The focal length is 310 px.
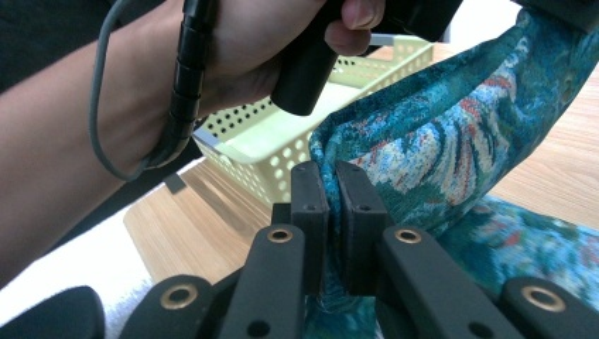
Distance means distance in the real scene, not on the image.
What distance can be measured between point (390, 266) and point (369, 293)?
0.69 inches

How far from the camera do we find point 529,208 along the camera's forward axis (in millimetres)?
258

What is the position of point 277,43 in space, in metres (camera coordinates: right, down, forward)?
(-0.009, -0.052, 0.126)

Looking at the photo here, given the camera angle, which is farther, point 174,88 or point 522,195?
point 522,195

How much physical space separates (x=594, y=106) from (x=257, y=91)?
39.0 centimetres

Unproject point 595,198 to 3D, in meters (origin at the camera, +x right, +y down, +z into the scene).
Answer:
(0.243, 0.024, 0.250)

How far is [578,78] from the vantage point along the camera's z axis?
13.6cm

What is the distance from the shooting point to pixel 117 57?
11.6cm

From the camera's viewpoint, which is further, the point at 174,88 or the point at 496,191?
the point at 496,191

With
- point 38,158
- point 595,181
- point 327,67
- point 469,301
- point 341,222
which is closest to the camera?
point 469,301

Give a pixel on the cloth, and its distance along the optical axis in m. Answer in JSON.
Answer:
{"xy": [451, 133], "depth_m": 0.126}

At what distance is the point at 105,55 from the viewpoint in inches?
4.34

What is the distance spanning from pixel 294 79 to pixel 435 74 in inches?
2.54

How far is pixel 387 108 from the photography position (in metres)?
0.123

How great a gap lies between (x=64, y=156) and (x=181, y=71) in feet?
0.190

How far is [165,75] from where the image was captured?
124 mm

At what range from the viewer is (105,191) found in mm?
138

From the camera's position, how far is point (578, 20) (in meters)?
0.115
